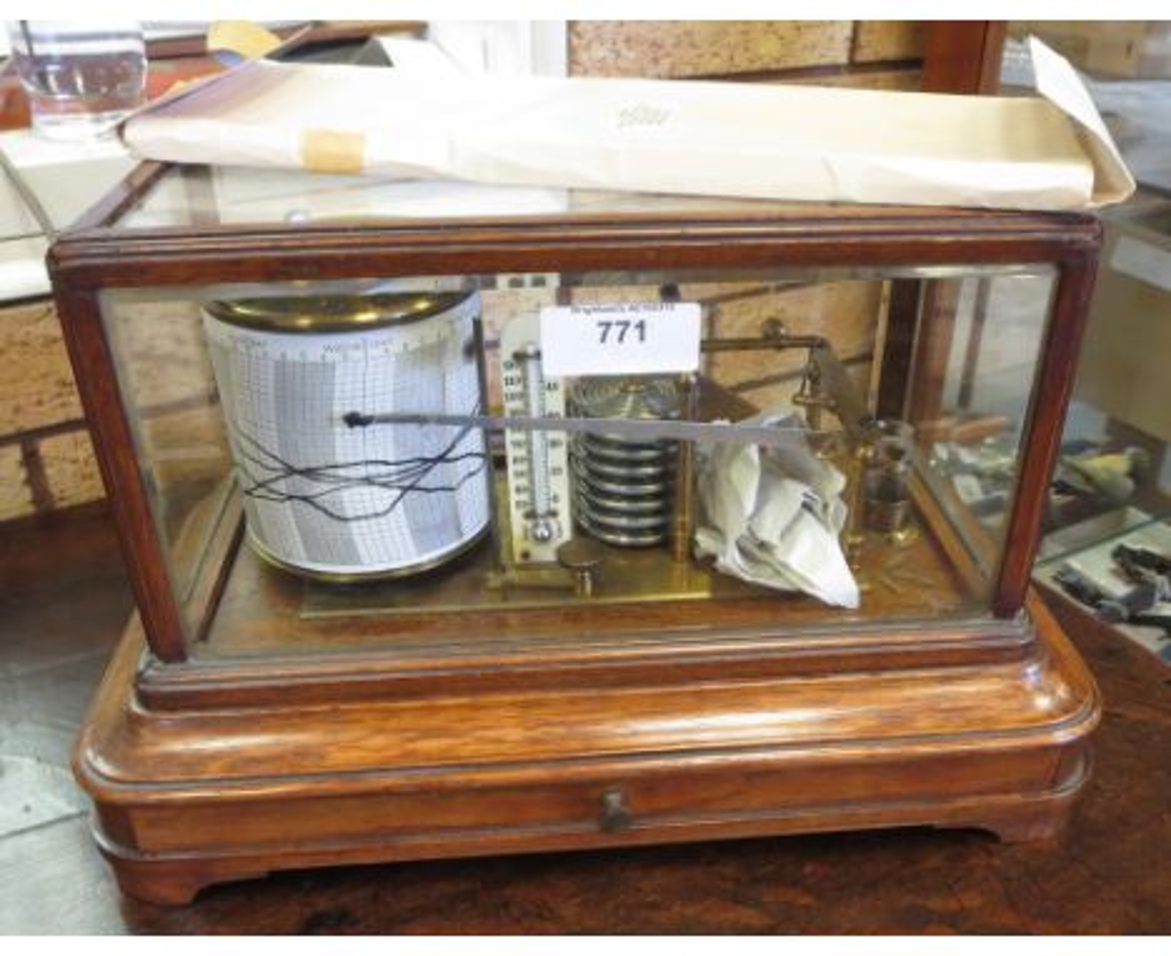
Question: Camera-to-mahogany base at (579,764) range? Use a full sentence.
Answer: The mahogany base at (579,764) has a depth from the camera of 23.4 in.

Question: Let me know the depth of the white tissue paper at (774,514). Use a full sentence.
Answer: The distance between the lens and the white tissue paper at (774,514) is 25.3 in.

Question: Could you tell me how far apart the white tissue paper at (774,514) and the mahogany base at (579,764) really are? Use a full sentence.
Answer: The mahogany base at (579,764) lies at a distance from the white tissue paper at (774,514) of about 4.7 in.

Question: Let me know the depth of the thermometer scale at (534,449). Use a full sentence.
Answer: Along the camera's viewing axis, the thermometer scale at (534,449) is 25.5 in out.

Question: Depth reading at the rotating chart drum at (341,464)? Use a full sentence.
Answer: The distance between the lens and the rotating chart drum at (341,464) is 24.5 in.

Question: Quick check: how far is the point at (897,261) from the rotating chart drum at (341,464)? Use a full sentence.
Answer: The estimated distance from the rotating chart drum at (341,464) to the point at (897,261) is 8.0 in.

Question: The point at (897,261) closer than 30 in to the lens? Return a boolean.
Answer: True

